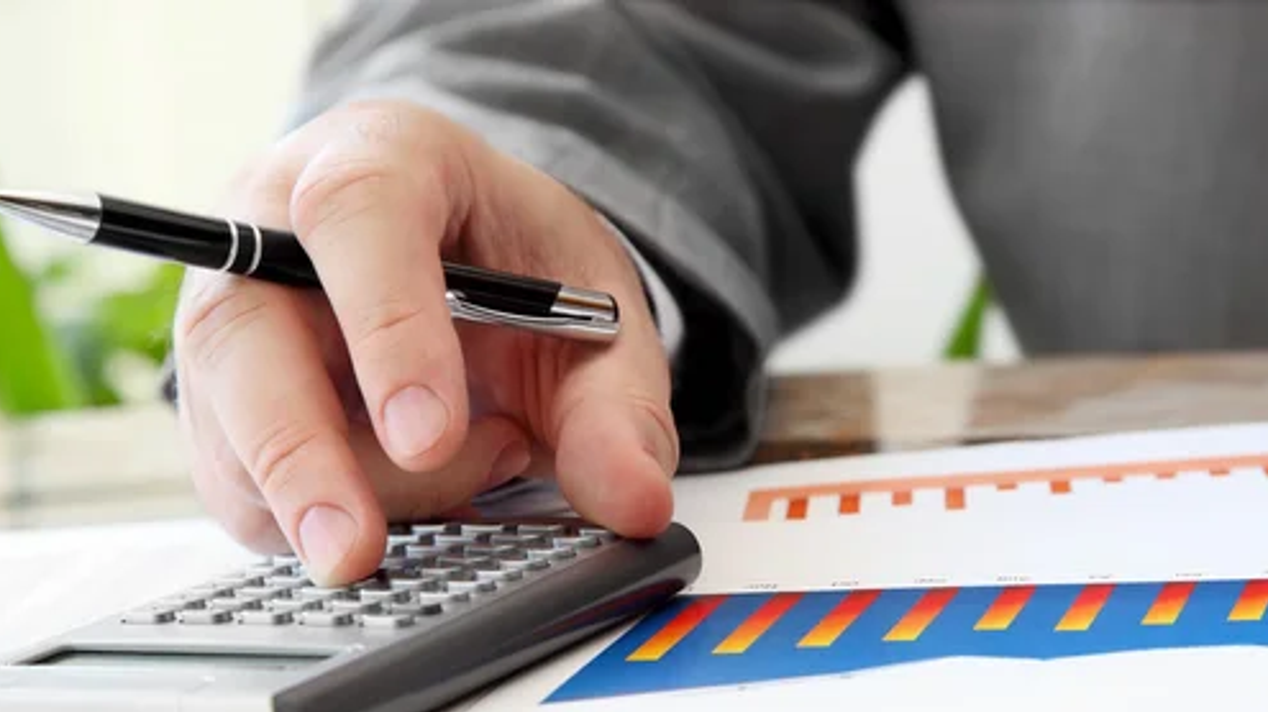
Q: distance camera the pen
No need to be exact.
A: Around 0.55 m.
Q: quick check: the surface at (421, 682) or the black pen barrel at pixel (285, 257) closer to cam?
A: the surface at (421, 682)
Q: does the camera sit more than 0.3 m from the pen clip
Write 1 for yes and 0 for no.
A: 1
